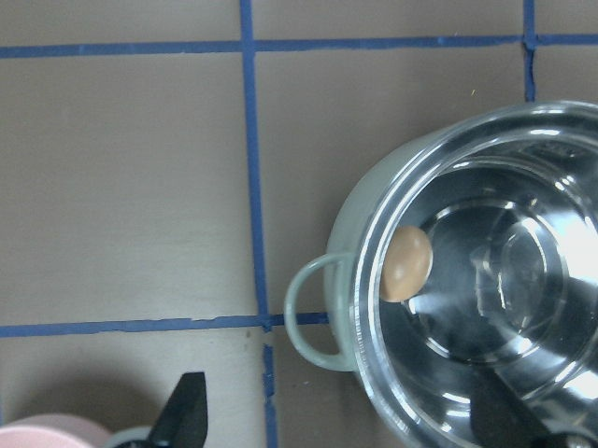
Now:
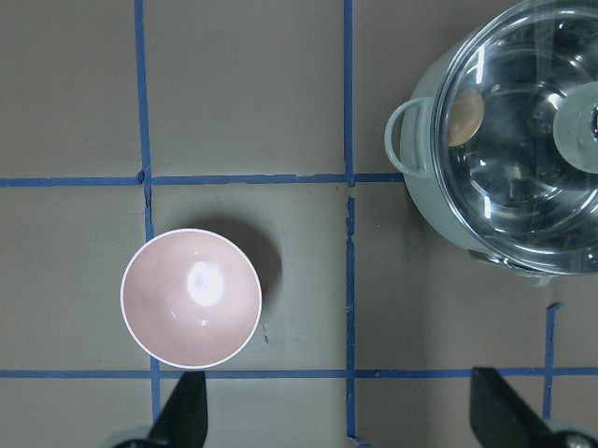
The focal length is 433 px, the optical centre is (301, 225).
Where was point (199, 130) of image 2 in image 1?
[55, 262]
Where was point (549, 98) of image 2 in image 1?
[523, 222]
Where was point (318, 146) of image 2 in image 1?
[220, 279]
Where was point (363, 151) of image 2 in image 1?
[282, 284]
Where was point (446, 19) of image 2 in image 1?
[383, 109]
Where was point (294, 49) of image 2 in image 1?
[183, 151]
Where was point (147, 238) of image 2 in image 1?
out of view
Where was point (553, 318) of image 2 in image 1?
out of view
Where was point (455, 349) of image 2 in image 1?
out of view
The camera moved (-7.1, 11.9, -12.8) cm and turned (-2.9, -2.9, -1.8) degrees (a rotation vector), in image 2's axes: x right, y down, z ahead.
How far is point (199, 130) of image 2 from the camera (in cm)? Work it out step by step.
Match in image 1: (55, 262)
Lens distortion: small
With the camera's turn undone = (55, 262) rotated by (2.9, 2.9, 1.8) degrees = (83, 232)
Disparity in x = 83 − 199 = -116 px
Pixels from centre = 83 − 301 = -218 px
Depth = (focal length × move right − pixels from centre × move ahead) / disparity = (433 × (-7.1) − (-218) × (-12.8)) / (-116) = (-3074.3 − 2790.4) / (-116) = -5864.7 / (-116) = 50.6 cm
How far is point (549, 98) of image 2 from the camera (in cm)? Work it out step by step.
Match in image 1: (523, 222)
Lens distortion: small
With the camera's turn undone = (523, 222) rotated by (2.9, 2.9, 1.8) degrees = (552, 207)
Disparity in y = 207 − 98 = 109 px
Pixels from centre = 207 − 225 = -18 px
Depth = (focal length × move down − pixels from centre × move ahead) / disparity = (433 × 11.9 − (-18) × (-12.8)) / 109 = (5152.7 − 230.4) / 109 = 4922.3 / 109 = 45.2 cm
